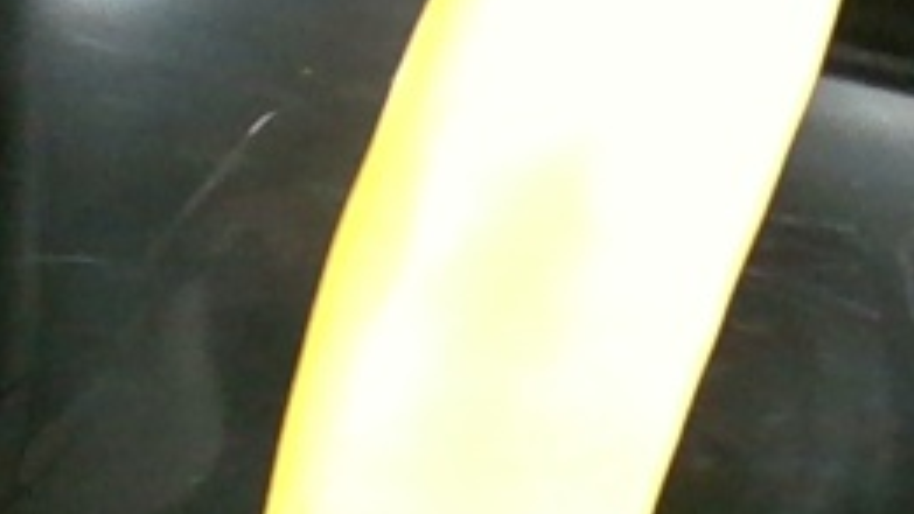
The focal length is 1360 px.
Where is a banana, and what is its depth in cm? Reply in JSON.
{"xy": [607, 78], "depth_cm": 11.6}
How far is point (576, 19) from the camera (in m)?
0.12
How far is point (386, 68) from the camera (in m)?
0.32
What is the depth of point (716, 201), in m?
0.12
